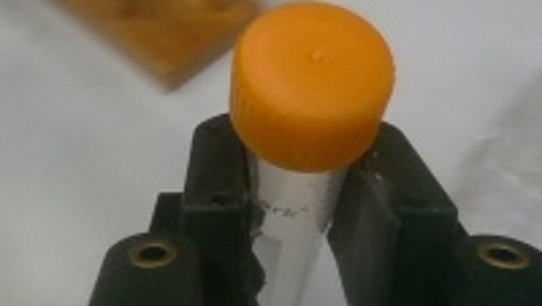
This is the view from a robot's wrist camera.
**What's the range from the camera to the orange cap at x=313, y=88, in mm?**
Its depth is about 74mm.

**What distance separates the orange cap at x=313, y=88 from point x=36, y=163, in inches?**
roughly 8in

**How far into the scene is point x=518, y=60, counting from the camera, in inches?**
12in, roughly.

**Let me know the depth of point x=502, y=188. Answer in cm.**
Looks like 19cm.

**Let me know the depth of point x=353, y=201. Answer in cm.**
That's 9cm.

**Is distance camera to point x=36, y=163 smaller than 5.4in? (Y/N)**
N

